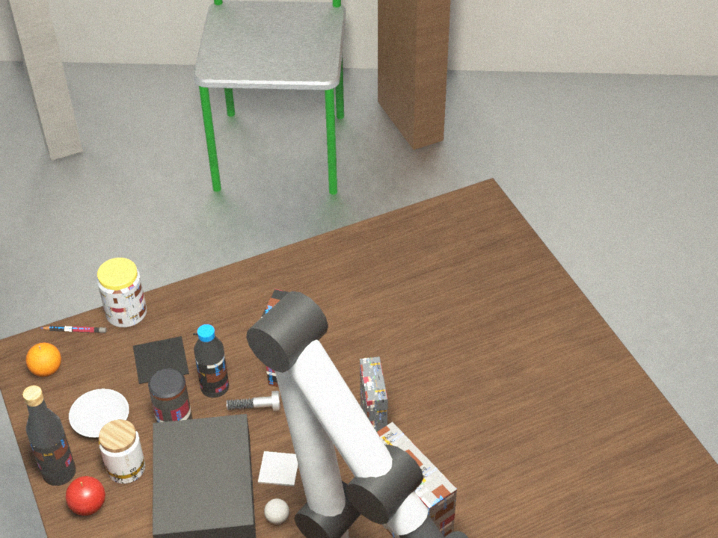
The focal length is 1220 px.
Seen from the camera, the tile at (278, 468) lies at a depth of 2.18 m.
Between the jar at (121, 451) and the surface at (7, 421), the one closer to the camera is the jar at (121, 451).
The bowl at (97, 411) appears at a camera distance of 2.27 m.
The distance separating the tile at (278, 468) and the surface at (7, 421) is roughly 1.45 m.
The box at (203, 479) lies at roughly 2.09 m from the camera.
Seen from the camera, the surface at (212, 371) lies at a depth of 2.23 m.
From the look of it, the surface at (130, 105) is 4.29 m from the camera.
A straight line from the jar at (121, 451) to the surface at (212, 371) would be 0.23 m long.
